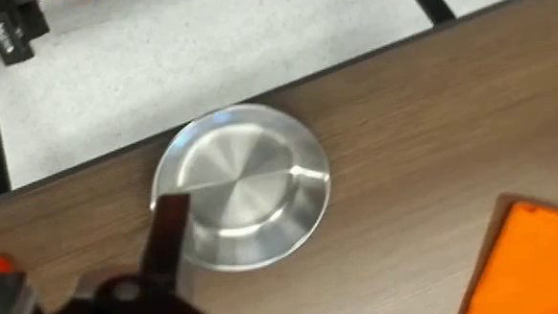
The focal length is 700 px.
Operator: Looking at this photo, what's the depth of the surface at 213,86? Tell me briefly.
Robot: Maybe 1.23 metres.
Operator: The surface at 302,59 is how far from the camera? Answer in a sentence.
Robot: I'd estimate 1.25 metres.
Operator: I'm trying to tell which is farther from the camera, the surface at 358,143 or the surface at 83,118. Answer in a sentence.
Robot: The surface at 83,118 is further away.
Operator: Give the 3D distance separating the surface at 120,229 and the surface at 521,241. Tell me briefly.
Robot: roughly 0.34 metres
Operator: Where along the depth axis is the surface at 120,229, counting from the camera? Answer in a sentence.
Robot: I'd estimate 0.54 metres.
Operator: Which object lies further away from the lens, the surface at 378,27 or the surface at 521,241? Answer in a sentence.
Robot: The surface at 378,27 is the farther one.
